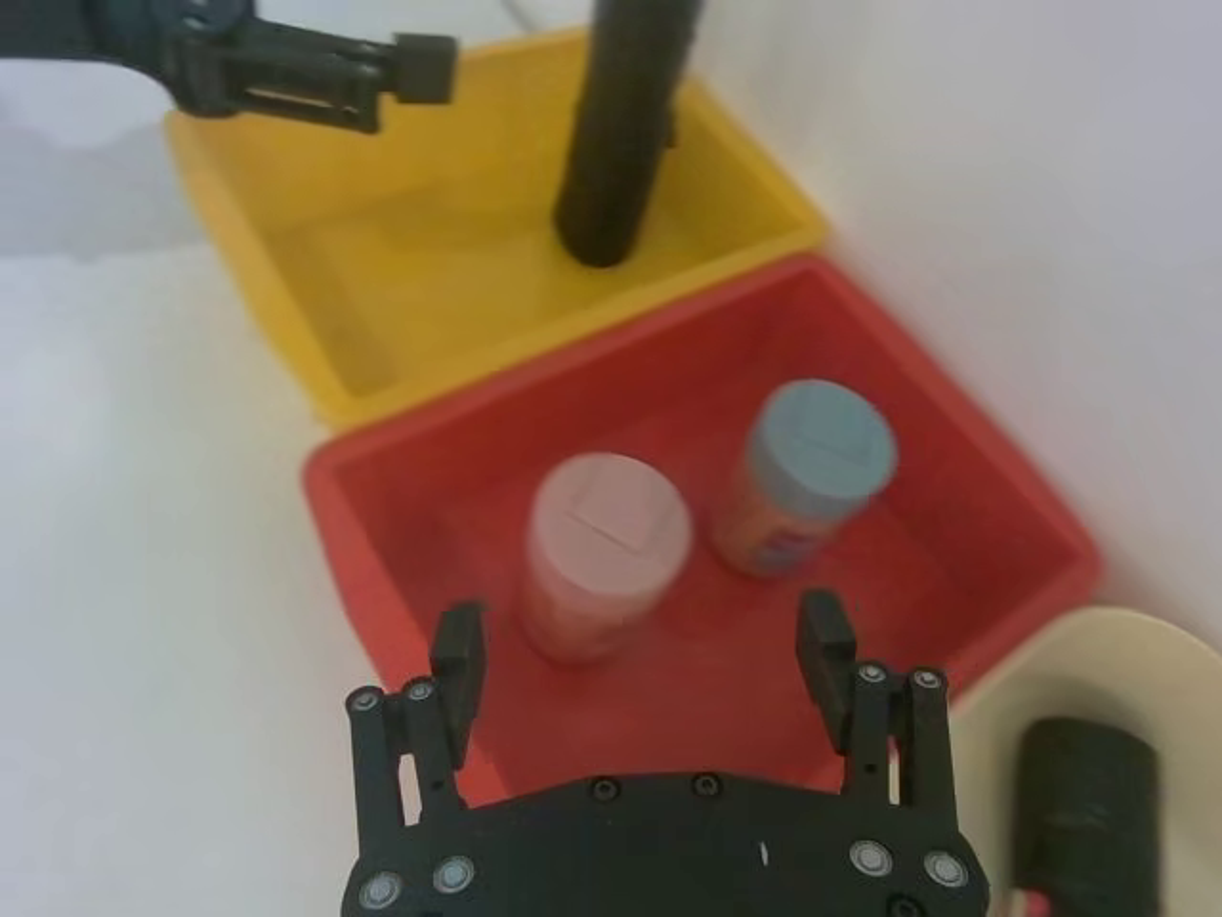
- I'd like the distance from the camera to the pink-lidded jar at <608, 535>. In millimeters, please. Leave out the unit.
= 230
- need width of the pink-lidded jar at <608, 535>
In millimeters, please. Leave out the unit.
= 47
